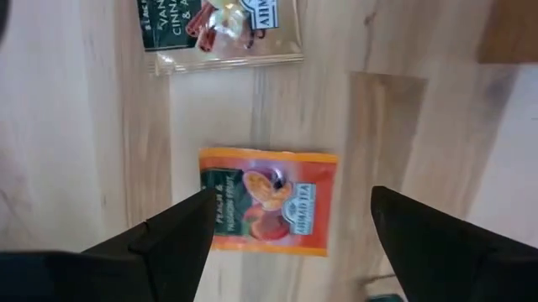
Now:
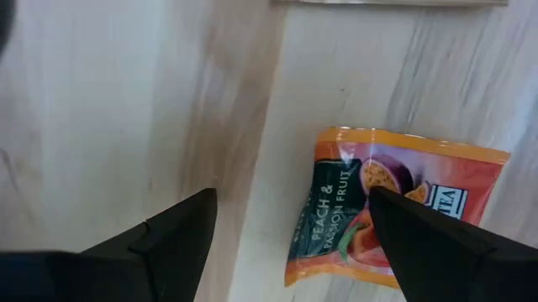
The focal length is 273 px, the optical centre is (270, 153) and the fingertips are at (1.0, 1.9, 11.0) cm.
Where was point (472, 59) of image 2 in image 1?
[298, 94]
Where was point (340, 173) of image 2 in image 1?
[226, 178]
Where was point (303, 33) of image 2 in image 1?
[182, 91]
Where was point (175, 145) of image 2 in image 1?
[115, 172]
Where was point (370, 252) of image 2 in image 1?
[263, 231]
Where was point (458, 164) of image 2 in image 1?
[308, 166]
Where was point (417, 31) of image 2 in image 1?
[256, 81]
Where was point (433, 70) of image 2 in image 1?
[274, 103]
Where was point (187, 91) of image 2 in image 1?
[116, 139]
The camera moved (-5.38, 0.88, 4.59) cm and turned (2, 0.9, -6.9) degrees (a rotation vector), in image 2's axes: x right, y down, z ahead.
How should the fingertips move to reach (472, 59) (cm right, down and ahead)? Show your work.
In image 1: (298, 94)
Lens distortion: small
With the camera's turn undone = (298, 94) rotated by (-2, -0.9, 6.9) degrees = (300, 107)
Disparity in x = 300 - 472 = -172 px
Pixels from centre = 300 - 270 = 30 px
Depth = (focal length * move right - pixels from centre * move ahead) / disparity = (273 * (-5.38) - 30 * 4.59) / (-172) = (-1468.74 - 137.7) / (-172) = -1606.44 / (-172) = 9.3 cm
Right of the camera = (x - centre x) * depth / focal length = (472 - 270) * 9.3 / 273 = 6.9 cm
Down from the camera = (y - centre y) * depth / focal length = (59 - 153) * 9.3 / 273 = -3.2 cm
Offset = (right, down, depth) - fingertips = (6.9, -3.2, 9.3) - (1.0, 1.9, 11.0) = (5.9, -5.1, -1.7) cm
Would closing now pinch that exact spot? no
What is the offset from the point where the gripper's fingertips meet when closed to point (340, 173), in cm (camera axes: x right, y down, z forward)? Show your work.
In image 1: (226, 178)
Lens distortion: small
With the camera's turn undone = (226, 178) rotated by (-2, -0.9, 6.9) degrees = (218, 182)
Disparity in x = 218 - 340 = -122 px
Pixels from centre = 218 - 270 = -52 px
Depth = (focal length * move right - pixels from centre * move ahead) / disparity = (273 * (-5.38) - (-52) * 4.59) / (-122) = (-1468.74 - (-238.68)) / (-122) = -1230.06 / (-122) = 10.1 cm
Right of the camera = (x - centre x) * depth / focal length = (340 - 270) * 10.1 / 273 = 2.6 cm
Down from the camera = (y - centre y) * depth / focal length = (173 - 153) * 10.1 / 273 = 0.7 cm
Offset = (right, down, depth) - fingertips = (2.6, 0.7, 10.1) - (1.0, 1.9, 11.0) = (1.6, -1.2, -0.9) cm
Would closing now pinch that exact spot? maybe
